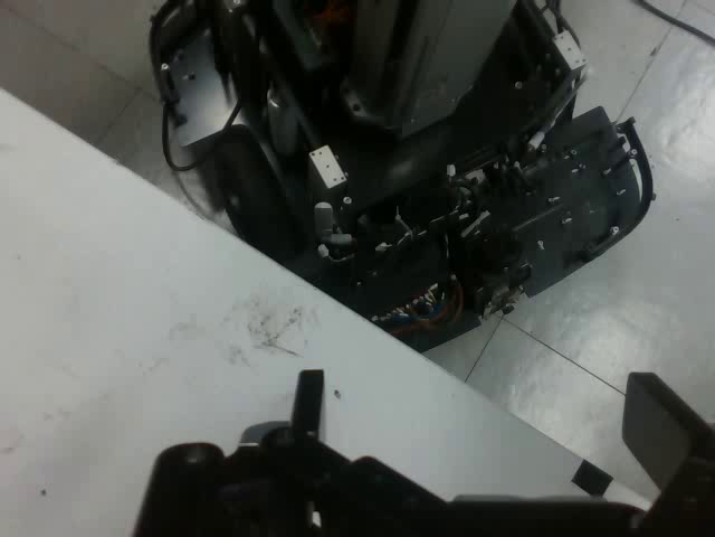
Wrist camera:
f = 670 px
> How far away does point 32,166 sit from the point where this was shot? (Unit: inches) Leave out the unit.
15.0
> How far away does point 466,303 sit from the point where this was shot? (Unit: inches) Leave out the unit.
32.3
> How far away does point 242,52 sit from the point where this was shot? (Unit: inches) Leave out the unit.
31.2
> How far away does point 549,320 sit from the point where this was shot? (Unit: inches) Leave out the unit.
39.4
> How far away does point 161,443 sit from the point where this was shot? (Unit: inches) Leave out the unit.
13.9
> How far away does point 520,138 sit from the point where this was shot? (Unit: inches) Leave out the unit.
34.8
